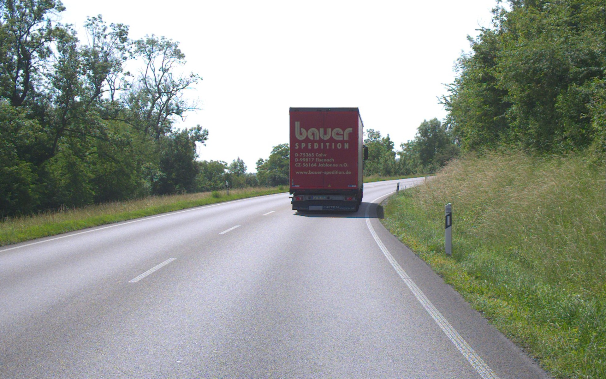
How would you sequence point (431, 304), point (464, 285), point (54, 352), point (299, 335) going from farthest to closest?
point (464, 285) > point (431, 304) > point (299, 335) > point (54, 352)

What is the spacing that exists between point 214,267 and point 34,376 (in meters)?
9.32

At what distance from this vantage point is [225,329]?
10.6 metres

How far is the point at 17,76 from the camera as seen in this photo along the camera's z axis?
3126 inches

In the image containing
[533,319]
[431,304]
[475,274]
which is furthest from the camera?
[475,274]

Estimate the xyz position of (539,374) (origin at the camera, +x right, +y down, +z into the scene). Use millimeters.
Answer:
(1842, 1446, 8364)

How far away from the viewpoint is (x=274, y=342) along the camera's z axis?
9836mm

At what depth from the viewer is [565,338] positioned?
33.1 feet

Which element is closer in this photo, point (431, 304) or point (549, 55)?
point (431, 304)

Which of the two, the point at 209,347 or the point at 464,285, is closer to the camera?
the point at 209,347

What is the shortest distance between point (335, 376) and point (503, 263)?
942 cm

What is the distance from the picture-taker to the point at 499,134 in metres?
45.3

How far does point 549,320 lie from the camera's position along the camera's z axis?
36.8ft

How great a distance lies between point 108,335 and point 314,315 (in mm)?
2507

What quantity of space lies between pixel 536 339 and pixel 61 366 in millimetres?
4282

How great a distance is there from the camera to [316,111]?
39.1m

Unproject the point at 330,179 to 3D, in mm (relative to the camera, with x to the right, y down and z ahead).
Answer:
(1054, -215, 39061)

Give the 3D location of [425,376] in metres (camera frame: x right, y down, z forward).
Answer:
(0.95, 1.45, 8.29)

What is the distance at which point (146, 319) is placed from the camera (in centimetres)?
1131

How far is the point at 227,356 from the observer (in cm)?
913

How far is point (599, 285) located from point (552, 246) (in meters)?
4.29

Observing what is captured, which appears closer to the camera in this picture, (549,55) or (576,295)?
(576,295)

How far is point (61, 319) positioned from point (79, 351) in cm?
214
